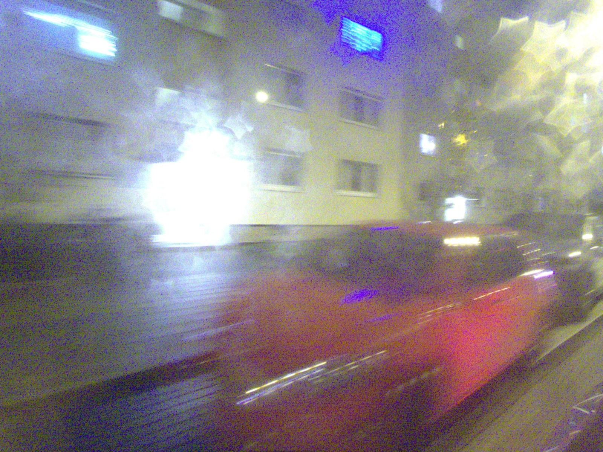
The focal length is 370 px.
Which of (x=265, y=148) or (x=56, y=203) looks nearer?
(x=56, y=203)

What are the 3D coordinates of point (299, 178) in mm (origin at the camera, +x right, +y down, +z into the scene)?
(-69, -1675, 13700)

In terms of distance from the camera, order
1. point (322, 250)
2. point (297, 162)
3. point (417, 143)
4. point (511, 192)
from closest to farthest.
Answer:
1. point (322, 250)
2. point (297, 162)
3. point (417, 143)
4. point (511, 192)

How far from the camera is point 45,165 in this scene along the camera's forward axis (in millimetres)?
7292

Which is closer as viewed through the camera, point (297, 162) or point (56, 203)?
point (56, 203)

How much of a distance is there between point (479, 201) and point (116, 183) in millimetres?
25299

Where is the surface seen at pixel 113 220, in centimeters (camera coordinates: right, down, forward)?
(-488, -13, 951)

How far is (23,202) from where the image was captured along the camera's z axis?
7.21 meters

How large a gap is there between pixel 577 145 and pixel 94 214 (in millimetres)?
44912

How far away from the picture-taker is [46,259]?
6.31 metres

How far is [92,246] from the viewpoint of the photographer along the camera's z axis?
8946 mm

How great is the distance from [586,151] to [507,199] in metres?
18.7

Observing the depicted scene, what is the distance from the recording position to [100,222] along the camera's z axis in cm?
806

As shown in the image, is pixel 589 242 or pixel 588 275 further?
pixel 589 242

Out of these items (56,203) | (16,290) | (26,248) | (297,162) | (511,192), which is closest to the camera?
(16,290)

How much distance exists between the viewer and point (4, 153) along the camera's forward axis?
794 centimetres

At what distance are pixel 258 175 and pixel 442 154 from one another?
15.9 metres

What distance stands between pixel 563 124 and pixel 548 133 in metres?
4.60

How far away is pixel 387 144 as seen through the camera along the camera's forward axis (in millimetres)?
16340

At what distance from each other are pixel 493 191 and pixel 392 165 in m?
15.1

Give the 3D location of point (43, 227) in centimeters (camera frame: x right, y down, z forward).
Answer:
(-502, 3, 706)

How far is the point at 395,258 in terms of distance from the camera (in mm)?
4041

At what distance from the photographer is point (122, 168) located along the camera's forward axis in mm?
9624
